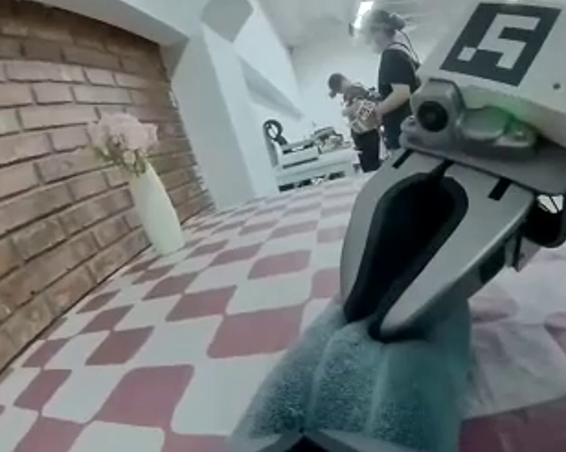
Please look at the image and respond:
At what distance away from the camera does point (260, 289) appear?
311mm

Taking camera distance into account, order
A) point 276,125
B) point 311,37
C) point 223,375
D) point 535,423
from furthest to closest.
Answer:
point 311,37 > point 276,125 > point 223,375 > point 535,423

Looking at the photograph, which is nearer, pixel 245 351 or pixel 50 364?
pixel 245 351

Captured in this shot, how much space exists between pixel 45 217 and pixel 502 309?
27.78 inches

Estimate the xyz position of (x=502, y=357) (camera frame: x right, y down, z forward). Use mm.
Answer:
(139, 76, 131)

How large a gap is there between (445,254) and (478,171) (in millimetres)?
51

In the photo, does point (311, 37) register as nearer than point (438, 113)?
No

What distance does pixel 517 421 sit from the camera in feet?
0.296

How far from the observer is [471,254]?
10.7 cm

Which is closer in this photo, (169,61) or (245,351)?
(245,351)

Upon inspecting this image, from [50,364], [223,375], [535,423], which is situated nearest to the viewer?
[535,423]

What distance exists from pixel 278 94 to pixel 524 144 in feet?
10.671

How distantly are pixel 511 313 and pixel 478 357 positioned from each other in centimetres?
5.7

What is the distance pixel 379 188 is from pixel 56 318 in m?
0.577

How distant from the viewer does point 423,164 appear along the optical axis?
156 mm

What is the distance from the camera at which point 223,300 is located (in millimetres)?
311

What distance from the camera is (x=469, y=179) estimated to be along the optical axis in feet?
0.422

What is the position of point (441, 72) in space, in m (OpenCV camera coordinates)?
(0.083, -0.087, 0.134)

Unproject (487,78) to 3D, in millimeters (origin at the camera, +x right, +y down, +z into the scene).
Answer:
(95, -76, 111)

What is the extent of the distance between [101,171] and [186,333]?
22.90 inches

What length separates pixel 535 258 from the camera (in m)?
0.215

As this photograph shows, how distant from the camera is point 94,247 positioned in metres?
0.568

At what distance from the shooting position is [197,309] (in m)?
0.308
